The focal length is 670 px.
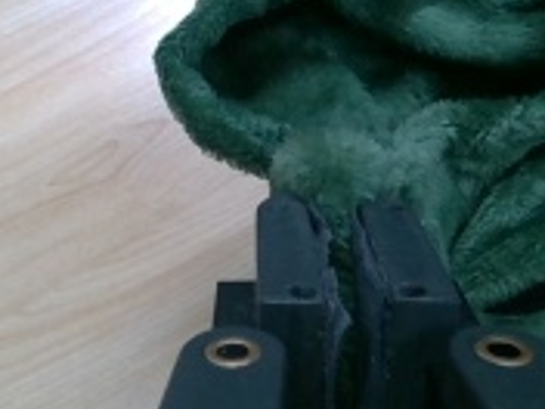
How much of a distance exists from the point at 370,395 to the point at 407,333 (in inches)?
0.46

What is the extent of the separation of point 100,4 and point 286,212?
12.07 inches

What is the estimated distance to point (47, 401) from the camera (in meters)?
0.23

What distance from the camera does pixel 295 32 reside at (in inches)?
6.30

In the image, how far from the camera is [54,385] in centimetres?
23.8

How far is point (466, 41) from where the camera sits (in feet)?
0.50

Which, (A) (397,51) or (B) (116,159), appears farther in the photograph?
(B) (116,159)

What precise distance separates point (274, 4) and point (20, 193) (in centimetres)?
18.1

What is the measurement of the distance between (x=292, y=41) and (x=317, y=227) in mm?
77

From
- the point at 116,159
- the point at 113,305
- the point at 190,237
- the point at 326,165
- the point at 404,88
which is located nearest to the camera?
the point at 326,165

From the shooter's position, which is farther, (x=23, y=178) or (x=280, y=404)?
(x=23, y=178)

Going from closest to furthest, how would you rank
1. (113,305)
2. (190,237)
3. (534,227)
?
(534,227)
(113,305)
(190,237)

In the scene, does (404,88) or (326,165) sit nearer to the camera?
(326,165)

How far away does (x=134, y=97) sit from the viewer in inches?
12.78

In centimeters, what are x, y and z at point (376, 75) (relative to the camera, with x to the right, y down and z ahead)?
(2.4, -3.0, 16.0)

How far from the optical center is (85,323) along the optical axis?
9.94 inches

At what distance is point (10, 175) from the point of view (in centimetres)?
29.4

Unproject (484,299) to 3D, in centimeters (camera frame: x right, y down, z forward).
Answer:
(4.0, 1.8, 12.6)

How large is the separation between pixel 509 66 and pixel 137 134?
0.20m

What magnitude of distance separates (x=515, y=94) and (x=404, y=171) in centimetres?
6.6

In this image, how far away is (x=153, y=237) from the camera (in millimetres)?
277

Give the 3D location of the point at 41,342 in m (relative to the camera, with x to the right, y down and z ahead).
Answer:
(-0.086, 0.051, 0.247)

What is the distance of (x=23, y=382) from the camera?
0.780 feet
